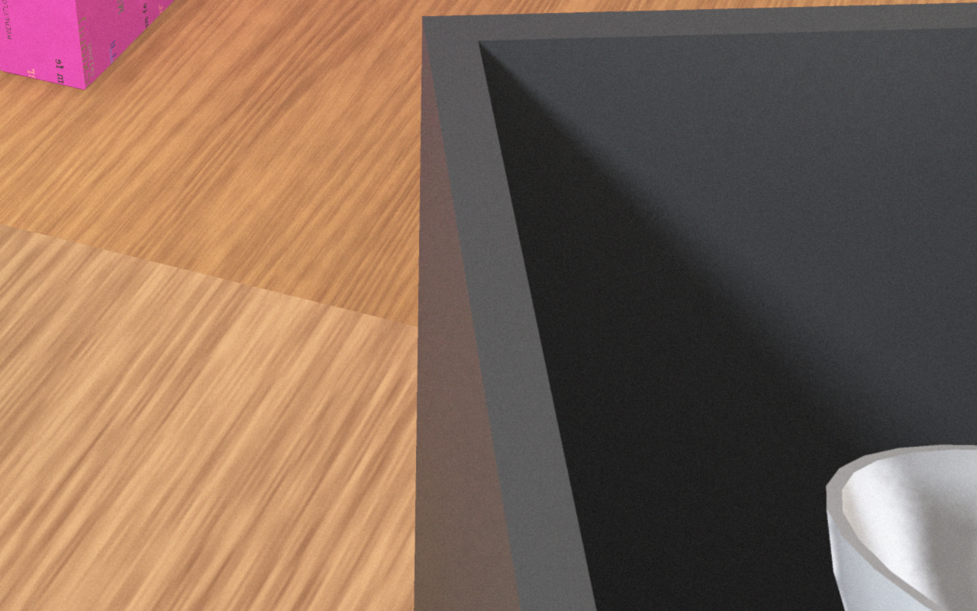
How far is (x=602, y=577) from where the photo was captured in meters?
0.558

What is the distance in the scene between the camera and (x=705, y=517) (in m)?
0.547

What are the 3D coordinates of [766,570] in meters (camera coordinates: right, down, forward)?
(0.085, 0.081, 0.564)

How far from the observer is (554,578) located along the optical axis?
0.303 metres

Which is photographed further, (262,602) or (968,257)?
(262,602)

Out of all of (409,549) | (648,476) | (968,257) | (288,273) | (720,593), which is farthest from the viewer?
(288,273)

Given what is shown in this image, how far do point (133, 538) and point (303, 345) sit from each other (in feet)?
0.368

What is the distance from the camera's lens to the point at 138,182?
1.915m

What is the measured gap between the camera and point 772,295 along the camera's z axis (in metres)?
0.497

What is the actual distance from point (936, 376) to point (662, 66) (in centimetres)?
13.7

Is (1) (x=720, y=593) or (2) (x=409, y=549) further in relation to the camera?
(2) (x=409, y=549)

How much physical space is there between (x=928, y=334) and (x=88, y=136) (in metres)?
1.578

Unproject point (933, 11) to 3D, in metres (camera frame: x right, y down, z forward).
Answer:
(0.110, -0.072, 0.456)

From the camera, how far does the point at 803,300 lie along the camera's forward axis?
1.637 feet

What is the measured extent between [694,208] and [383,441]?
210 mm

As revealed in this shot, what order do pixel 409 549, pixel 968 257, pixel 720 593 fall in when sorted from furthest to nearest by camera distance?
1. pixel 409 549
2. pixel 720 593
3. pixel 968 257

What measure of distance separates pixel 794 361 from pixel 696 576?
0.086 metres

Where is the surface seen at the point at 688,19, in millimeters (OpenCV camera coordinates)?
(49, -69, 449)

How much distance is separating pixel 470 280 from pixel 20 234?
41.6cm

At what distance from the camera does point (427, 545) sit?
0.506 m

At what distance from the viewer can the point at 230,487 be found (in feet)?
2.067

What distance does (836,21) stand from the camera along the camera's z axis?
0.451 metres

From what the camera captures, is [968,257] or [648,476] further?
[648,476]
